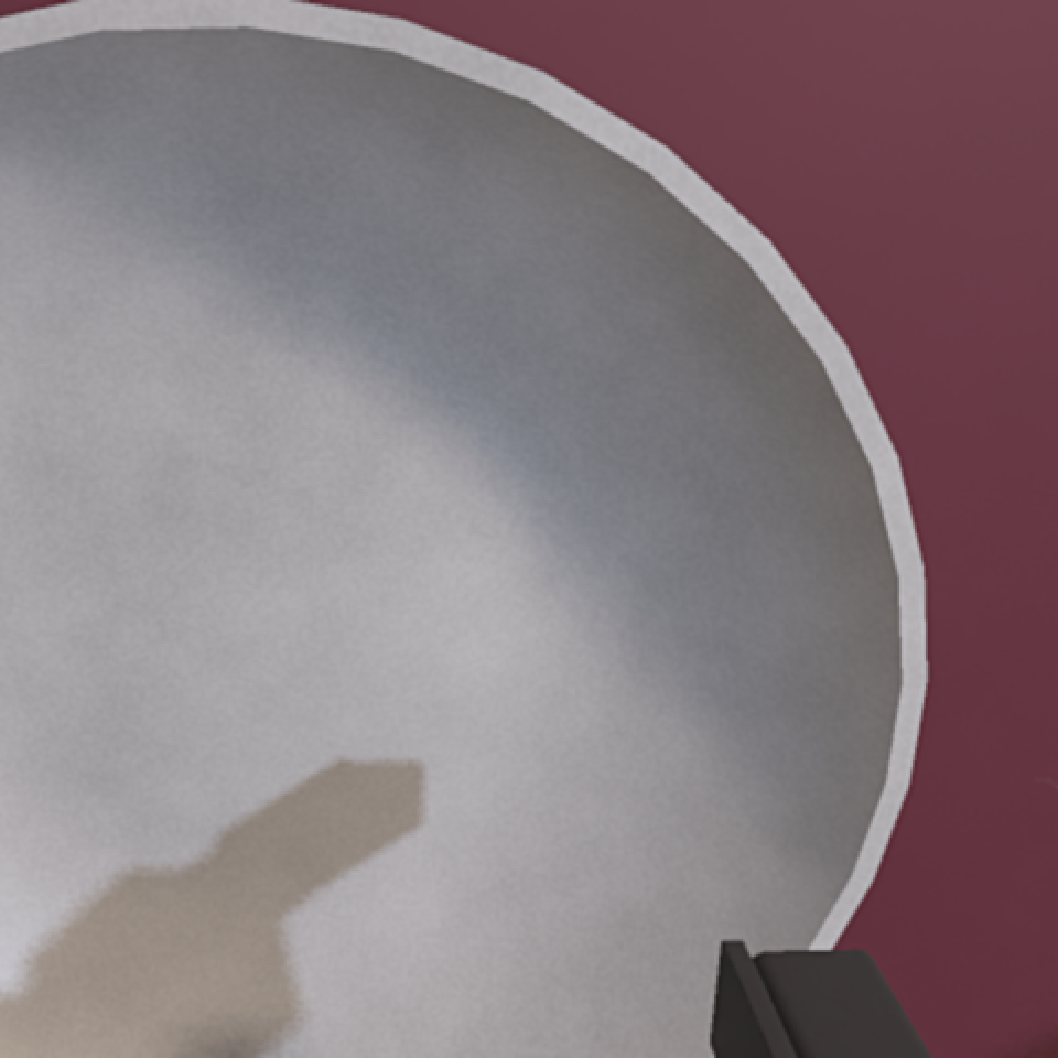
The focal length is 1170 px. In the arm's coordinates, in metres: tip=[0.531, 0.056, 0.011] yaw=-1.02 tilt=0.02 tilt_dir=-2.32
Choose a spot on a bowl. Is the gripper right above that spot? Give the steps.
Bowl: pixel (214, 558)
Going straight down, the gripper lands at: (295, 641)
Gap right in the picture ≈ -0.011 m
Gap up in the picture ≈ 0.014 m
Picture right, in the arm's axes = (cos(yaw), sin(yaw)) = (cos(-1.02), sin(-1.02)) = (0.523, -0.852)
Picture up, in the arm's axes = (-sin(yaw), cos(yaw)) = (0.852, 0.523)
Move = gap right × picture right + gap up × picture up = -0.011 × (0.523, -0.852) + 0.014 × (0.852, 0.523) = (0.006, 0.017) m
Target = tip + move = (0.531, 0.056) + (0.006, 0.017) = (0.537, 0.073) m
Length of the move = √(0.006² + 0.017²) = 0.018 m
Lined up (within 0.02 m)? 0.018 < 0.02, so yes
